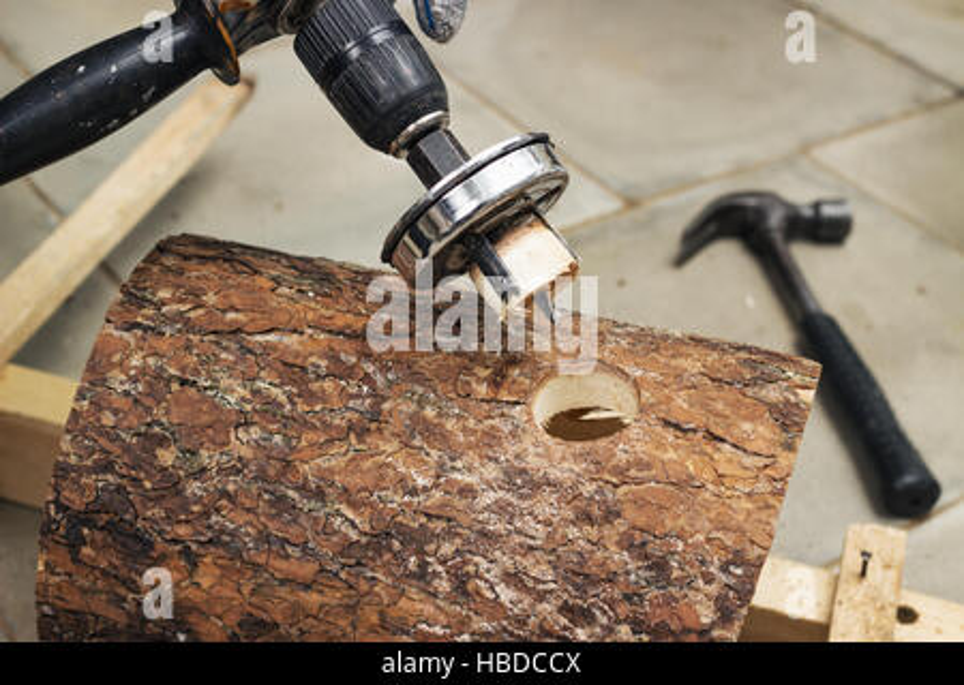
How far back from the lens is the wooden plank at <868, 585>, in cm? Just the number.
94.6
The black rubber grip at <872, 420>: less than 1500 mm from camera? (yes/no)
yes
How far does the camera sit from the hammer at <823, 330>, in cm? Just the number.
120.8
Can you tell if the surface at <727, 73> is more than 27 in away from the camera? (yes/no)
yes
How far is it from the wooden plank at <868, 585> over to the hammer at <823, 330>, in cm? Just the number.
30.5
